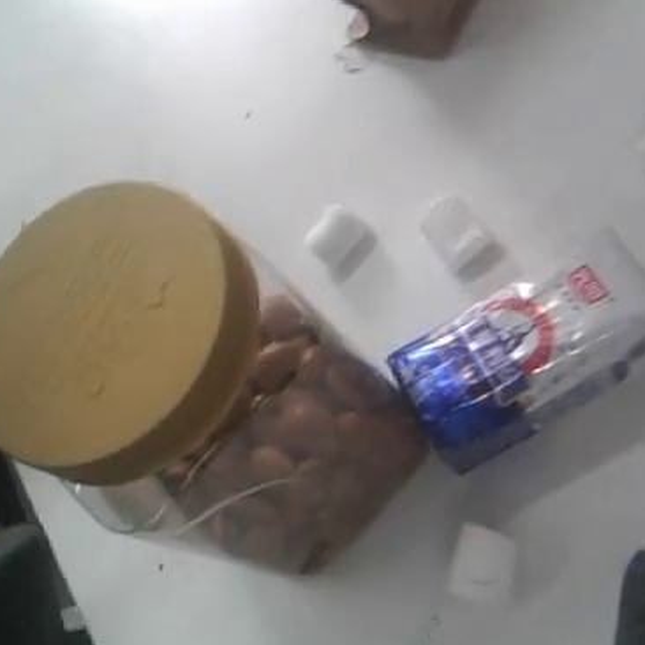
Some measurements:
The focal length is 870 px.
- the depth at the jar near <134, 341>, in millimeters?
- It's about 245 millimeters away.
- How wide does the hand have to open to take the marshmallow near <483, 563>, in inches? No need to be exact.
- About 1 inch.
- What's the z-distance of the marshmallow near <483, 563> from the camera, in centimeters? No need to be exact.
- That's 33 centimeters.
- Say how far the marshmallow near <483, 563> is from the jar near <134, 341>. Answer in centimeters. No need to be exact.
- It's about 16 centimeters.
